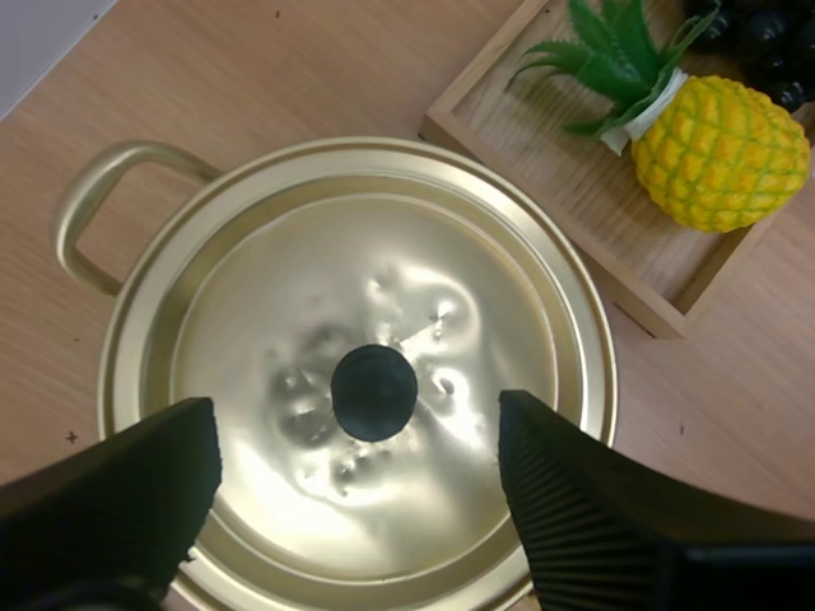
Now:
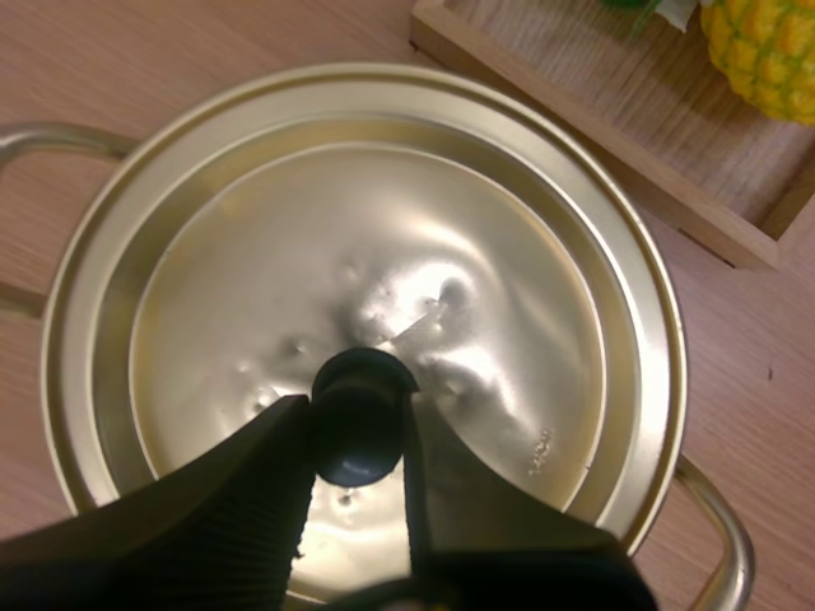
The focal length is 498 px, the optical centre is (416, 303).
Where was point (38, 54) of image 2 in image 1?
[114, 98]
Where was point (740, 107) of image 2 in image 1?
[659, 215]
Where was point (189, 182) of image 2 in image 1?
[255, 204]
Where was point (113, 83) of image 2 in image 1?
[172, 129]
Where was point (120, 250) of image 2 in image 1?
[191, 247]
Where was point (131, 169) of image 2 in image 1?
[215, 187]
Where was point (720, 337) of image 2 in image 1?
[643, 394]
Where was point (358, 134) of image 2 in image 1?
[388, 188]
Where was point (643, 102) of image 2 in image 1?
[590, 202]
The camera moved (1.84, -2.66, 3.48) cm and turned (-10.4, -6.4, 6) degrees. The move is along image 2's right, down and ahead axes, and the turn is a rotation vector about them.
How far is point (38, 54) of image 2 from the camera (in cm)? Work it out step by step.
Same point in image 1: (114, 98)
Lens distortion: small
Without the rotation = (114, 98) rotated by (10.4, 6.4, -6) degrees = (139, 33)
Disparity in x = 139 - 38 = 101 px
Pixels from centre = 139 - 416 = -277 px
Depth = (focal length * move right - pixels from centre * move ahead) / disparity = (498 * 1.84 - (-277) * 3.48) / 101 = (916.32 - (-963.96)) / 101 = 1880.28 / 101 = 18.6 cm
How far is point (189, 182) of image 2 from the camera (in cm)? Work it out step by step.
Same point in image 1: (255, 204)
Lens distortion: small
Without the rotation = (255, 204) rotated by (10.4, 6.4, -6) degrees = (294, 126)
Disparity in x = 294 - 189 = 105 px
Pixels from centre = 294 - 416 = -122 px
Depth = (focal length * move right - pixels from centre * move ahead) / disparity = (498 * 1.84 - (-122) * 3.48) / 105 = (916.32 - (-424.56)) / 105 = 1340.88 / 105 = 12.8 cm
